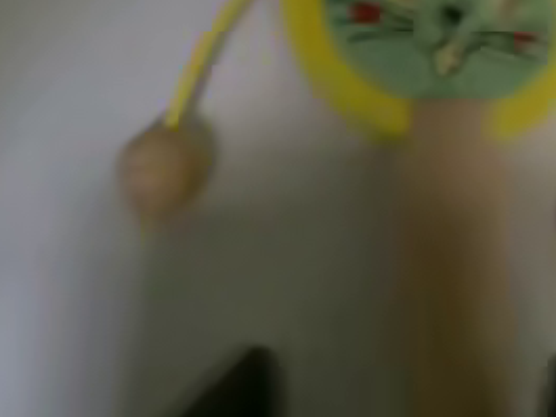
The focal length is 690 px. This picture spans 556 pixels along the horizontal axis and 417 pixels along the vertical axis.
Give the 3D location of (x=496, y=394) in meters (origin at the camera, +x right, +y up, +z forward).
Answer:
(0.032, -0.028, 0.100)

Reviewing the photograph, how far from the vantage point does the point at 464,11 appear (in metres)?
0.10

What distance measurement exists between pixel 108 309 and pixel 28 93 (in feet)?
0.12

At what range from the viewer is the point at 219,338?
4.14 inches

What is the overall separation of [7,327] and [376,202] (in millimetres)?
55

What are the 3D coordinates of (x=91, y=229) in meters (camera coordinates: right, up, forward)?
(-0.026, -0.003, 0.106)

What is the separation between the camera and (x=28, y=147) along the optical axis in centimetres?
11.1

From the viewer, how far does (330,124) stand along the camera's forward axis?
10.7 cm

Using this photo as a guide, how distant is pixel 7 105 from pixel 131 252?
0.03 meters

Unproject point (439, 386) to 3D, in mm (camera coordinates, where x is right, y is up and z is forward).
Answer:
(24, -26, 101)

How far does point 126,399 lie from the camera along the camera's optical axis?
106mm

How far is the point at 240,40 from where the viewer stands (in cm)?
10.8

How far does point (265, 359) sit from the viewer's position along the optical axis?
106mm

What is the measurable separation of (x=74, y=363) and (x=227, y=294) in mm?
23

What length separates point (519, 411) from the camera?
100mm

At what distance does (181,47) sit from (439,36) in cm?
4.1

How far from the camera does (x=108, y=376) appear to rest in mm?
106

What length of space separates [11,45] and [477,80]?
0.236ft
